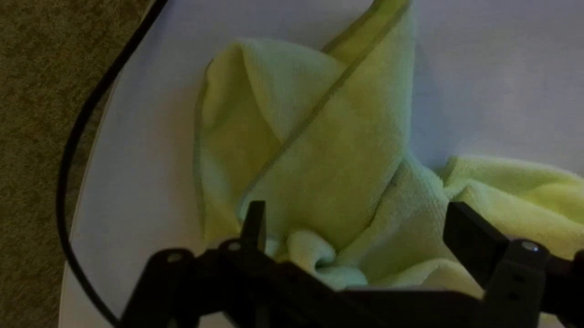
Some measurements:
Is the yellowish cloth seen at (356, 172) out past 30 centimeters from the camera? Answer in JSON.
Answer:
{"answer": false}
If I drew a straight line from the yellowish cloth seen at (356, 172) to pixel (504, 148), how long would it be? [cm] Answer in JSON.
Answer:
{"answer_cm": 11.5}
Depth of pixel (43, 71) minus depth of pixel (504, 148)? [cm] Answer in JSON.
Answer:
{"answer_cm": 73.0}
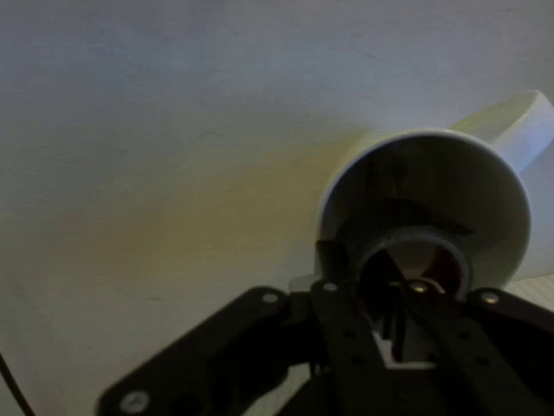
Is pixel (113, 71) out past 10 centimeters from the camera? Answer in JSON.
Answer:
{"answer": true}
If I drew a straight line from pixel (26, 335) to pixel (28, 369), how long would it be? [cm] Answer in JSON.
Answer:
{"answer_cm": 3.5}
Depth of pixel (532, 70) minus depth of pixel (331, 267)? [cm] Answer in JSON.
Answer:
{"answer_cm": 9.5}
